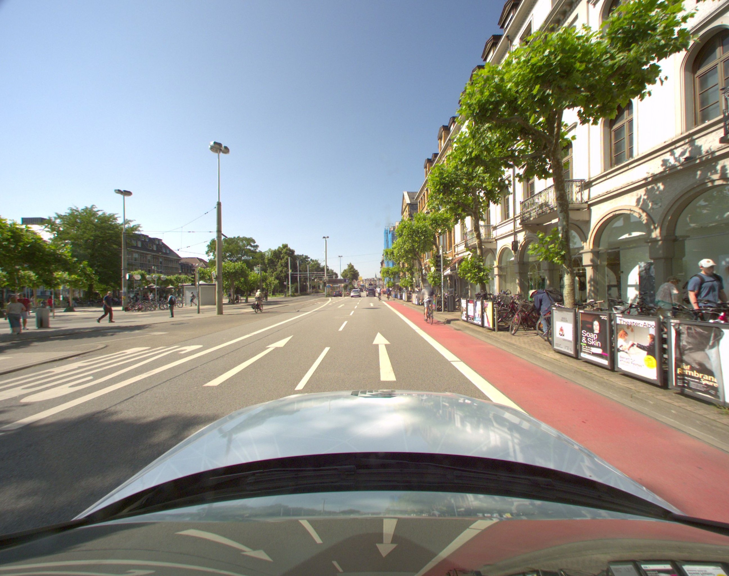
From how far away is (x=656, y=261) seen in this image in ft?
26.8

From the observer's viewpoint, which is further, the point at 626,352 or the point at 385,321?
the point at 385,321

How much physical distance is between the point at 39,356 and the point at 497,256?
20.5 m

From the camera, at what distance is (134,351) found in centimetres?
765

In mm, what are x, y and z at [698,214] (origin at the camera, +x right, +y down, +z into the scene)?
(9146, -1975, 7584)

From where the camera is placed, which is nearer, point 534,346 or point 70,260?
point 534,346

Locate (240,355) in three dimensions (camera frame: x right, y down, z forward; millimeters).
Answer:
(-3146, 1655, 6647)

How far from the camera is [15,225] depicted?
1192 centimetres

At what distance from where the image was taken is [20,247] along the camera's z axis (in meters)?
12.1

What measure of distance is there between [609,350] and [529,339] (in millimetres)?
2777

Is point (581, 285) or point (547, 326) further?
point (581, 285)

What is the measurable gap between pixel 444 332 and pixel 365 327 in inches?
119

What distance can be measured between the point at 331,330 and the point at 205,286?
31.4 meters

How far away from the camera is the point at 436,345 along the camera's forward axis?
23.7 ft

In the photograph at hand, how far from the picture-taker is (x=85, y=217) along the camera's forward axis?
41.3 m

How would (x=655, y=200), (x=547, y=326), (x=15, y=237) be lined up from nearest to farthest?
1. (x=547, y=326)
2. (x=655, y=200)
3. (x=15, y=237)

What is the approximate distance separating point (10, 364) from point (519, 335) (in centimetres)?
1299

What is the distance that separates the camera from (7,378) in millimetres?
5387

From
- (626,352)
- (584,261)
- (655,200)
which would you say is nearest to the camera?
(626,352)

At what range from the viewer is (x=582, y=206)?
10.4m

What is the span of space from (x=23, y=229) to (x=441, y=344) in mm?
17924

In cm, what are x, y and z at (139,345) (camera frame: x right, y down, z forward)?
(-728, 184, 863)

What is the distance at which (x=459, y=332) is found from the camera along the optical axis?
939cm
